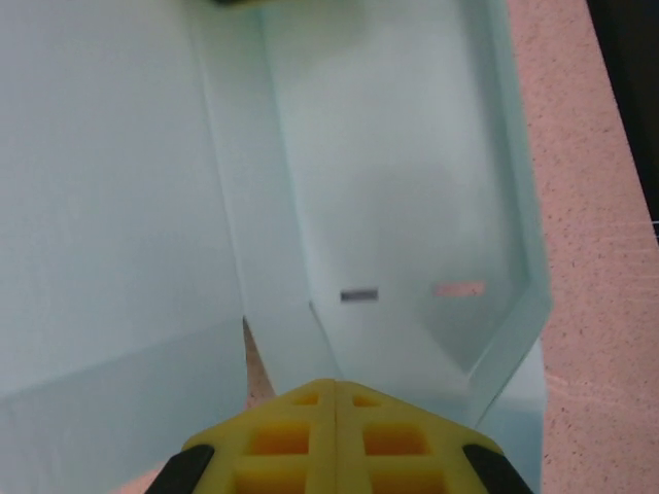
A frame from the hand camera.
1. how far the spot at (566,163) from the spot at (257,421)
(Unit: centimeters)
About 35.6cm apart.
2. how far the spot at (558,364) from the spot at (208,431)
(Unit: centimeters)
About 32.7cm apart.
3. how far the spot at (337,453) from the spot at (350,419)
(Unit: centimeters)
About 1.1cm apart.
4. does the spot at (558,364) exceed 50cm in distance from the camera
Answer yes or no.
No
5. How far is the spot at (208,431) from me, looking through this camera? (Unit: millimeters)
69mm from the camera.
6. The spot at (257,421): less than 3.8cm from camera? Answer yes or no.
No
